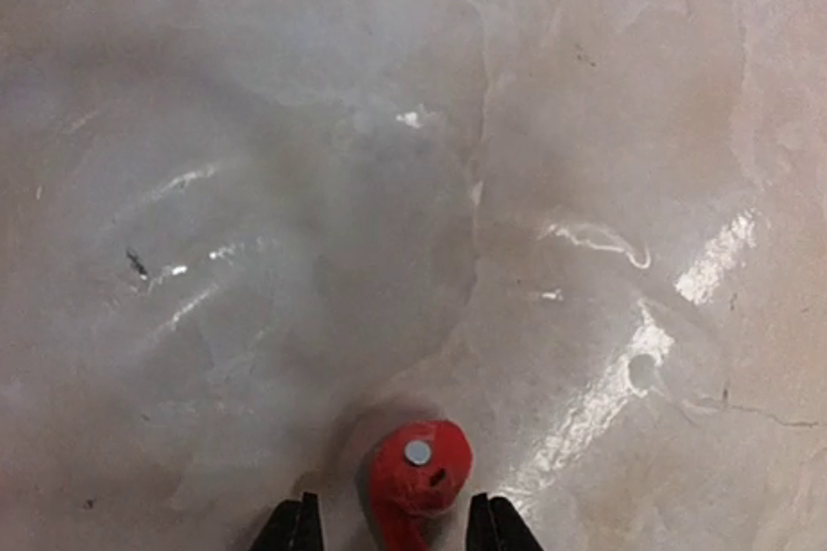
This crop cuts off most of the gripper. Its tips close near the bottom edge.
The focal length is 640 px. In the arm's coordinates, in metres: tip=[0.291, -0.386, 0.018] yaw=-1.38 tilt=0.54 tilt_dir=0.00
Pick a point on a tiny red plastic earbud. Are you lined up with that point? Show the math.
Tiny red plastic earbud: pixel (422, 465)
Where the gripper would land: (389, 512)
Gap right in the picture ≈ 0.005 m
Gap up in the picture ≈ 0.009 m
Picture right, in the arm's axes = (cos(yaw), sin(yaw)) = (cos(-1.38), sin(-1.38)) = (0.190, -0.982)
Picture up, in the arm's axes = (-sin(yaw), cos(yaw)) = (0.982, 0.190)
Move = gap right × picture right + gap up × picture up = 0.005 × (0.190, -0.982) + 0.009 × (0.982, 0.190) = (0.010, -0.003) m
Target = tip + move = (0.291, -0.386) + (0.010, -0.003) = (0.301, -0.389) m
Length of the move = √(0.010² + (-0.003)²) = 0.010 m
Lined up (within 0.02 m)? 0.010 < 0.02, so yes
